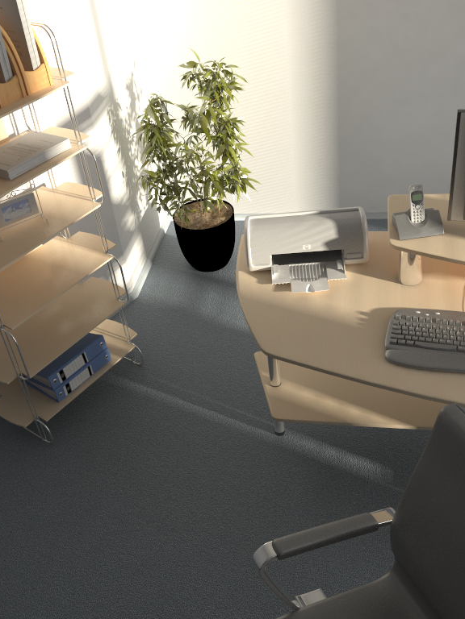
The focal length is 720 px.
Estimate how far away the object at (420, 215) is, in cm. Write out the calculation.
Edge pixels: (418, 184), (418, 238)
True size ≈ 17.8 cm
Size in the image = 238 - 184 = 54 px
Depth = focal length · true size / size in the image = 720 · 17.8 / 54 = 237.3 cm
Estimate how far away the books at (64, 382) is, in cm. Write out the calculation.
Edge pixels: (29, 384), (110, 352)
True size ≈ 38.5 cm
Size in the image = √((110 - 29)² + (384 - 352)²) = 87 px
Depth = focal length · true size / size in the image = 720 · 38.5 / 87 = 318.6 cm
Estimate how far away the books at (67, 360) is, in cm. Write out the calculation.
Edge pixels: (36, 386), (101, 335)
True size ≈ 36.8 cm
Size in the image = √((101 - 36)² + (386 - 335)²) = 83 px
Depth = focal length · true size / size in the image = 720 · 36.8 / 83 = 319.2 cm
